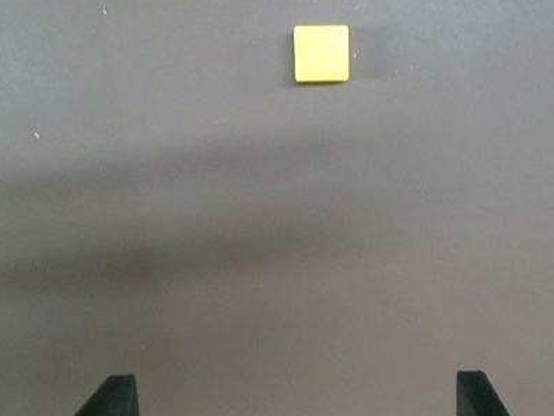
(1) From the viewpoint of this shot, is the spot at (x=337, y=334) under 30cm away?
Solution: no
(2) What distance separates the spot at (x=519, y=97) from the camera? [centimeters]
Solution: 51.9cm
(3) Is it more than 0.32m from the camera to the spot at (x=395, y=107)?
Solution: yes
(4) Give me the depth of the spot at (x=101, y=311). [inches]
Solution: 25.6in
